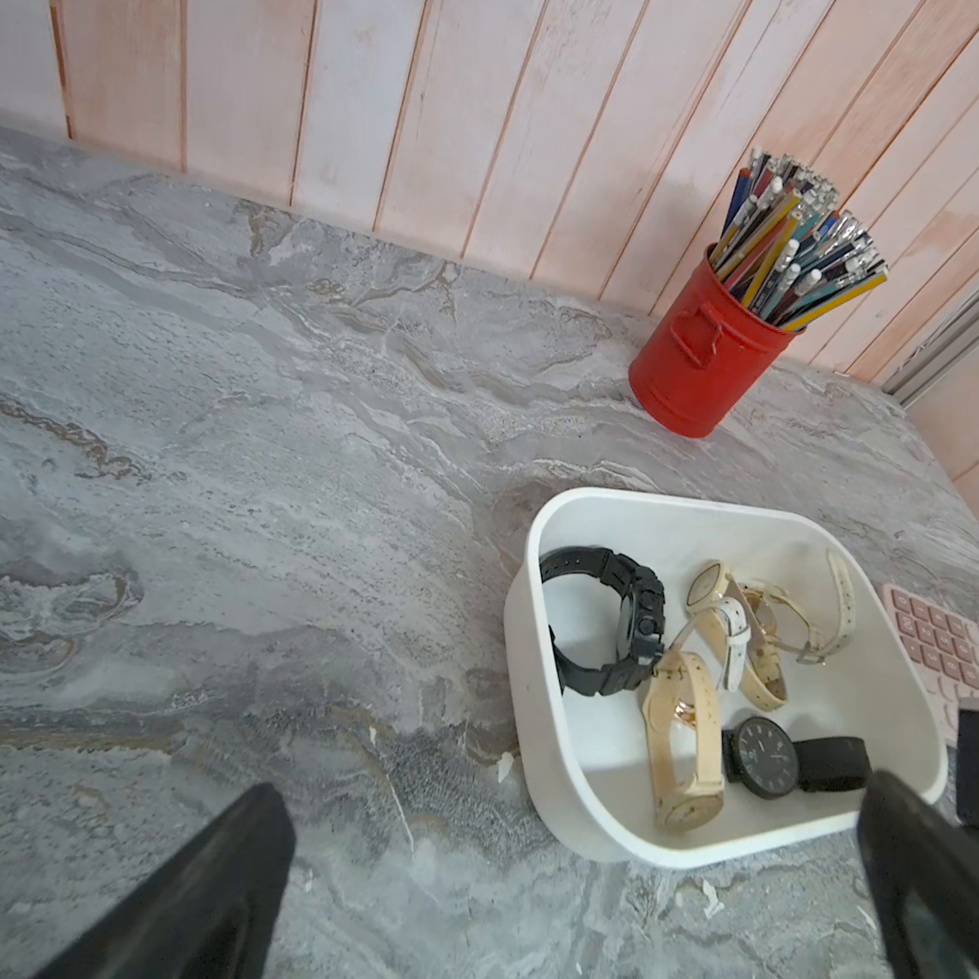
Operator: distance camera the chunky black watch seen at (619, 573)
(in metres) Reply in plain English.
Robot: I'd estimate 0.322 m.
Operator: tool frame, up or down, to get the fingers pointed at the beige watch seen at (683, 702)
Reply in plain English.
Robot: In the gripper frame, the vertical direction toward the beige watch seen at (683, 702) is down.
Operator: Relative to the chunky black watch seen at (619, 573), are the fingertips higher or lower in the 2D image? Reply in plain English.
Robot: The fingertips are lower in the 2D image.
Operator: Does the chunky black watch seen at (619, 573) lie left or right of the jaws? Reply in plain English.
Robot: Right, as far as I can tell.
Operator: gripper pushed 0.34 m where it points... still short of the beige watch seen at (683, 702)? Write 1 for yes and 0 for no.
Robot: 0
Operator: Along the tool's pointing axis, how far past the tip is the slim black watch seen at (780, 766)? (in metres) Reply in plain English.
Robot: About 0.152 m along the axis.
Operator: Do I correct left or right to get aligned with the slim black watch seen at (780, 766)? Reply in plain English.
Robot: I'd say right.
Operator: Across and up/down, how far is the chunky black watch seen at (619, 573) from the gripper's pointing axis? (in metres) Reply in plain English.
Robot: Move 0.025 m right and 0.103 m down.
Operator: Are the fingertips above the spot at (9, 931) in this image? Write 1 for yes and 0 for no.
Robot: 1.
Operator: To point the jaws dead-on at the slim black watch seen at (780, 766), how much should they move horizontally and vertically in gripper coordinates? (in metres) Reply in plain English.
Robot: Move the gripper 0.113 m right and 0.188 m down.
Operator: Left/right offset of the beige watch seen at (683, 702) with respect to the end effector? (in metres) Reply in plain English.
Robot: 0.054 m right, roughly.
